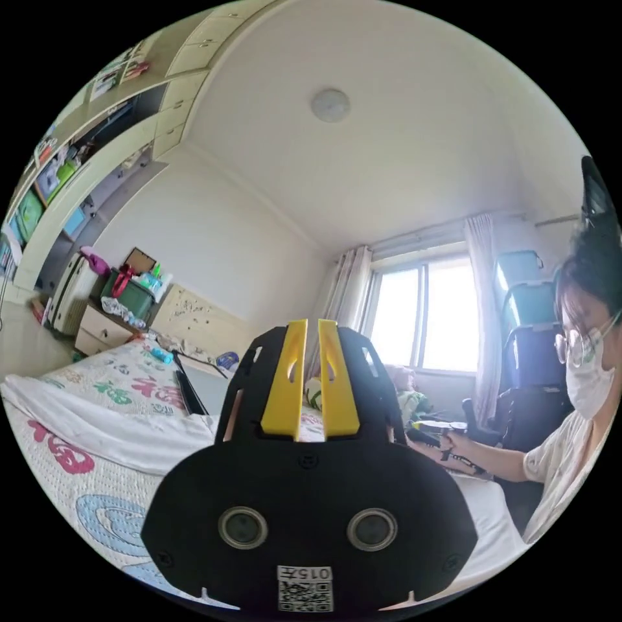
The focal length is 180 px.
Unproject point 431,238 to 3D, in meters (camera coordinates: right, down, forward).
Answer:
(2.207, -1.441, 2.760)

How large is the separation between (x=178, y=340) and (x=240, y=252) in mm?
1865

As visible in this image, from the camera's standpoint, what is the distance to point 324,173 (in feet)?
8.01

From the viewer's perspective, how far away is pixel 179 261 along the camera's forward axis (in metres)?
2.30

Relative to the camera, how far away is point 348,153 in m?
2.01

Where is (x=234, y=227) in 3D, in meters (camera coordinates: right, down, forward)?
(-1.441, -1.607, 2.903)

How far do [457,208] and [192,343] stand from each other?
15.392ft

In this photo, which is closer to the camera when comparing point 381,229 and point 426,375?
point 426,375

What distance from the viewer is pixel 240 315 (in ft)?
9.82

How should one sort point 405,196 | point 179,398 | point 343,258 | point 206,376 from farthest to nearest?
1. point 343,258
2. point 405,196
3. point 206,376
4. point 179,398

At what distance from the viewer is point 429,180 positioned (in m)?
1.94

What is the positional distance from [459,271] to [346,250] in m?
2.52

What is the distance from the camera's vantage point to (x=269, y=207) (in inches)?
131.43

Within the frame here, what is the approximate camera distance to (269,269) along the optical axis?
3.39 metres

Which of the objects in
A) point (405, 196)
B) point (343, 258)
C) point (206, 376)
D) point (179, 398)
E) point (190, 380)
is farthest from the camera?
point (343, 258)

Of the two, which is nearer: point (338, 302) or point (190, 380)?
point (190, 380)

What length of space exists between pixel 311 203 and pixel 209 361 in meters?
3.22

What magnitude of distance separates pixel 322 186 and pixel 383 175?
41.68 inches

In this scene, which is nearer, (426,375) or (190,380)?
(190,380)

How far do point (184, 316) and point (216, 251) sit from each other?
121.6 cm

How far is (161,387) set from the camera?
627 millimetres

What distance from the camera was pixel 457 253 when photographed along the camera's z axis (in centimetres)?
251.5

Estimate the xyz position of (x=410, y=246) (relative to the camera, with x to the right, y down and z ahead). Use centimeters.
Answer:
(187.4, -133.1, 304.7)
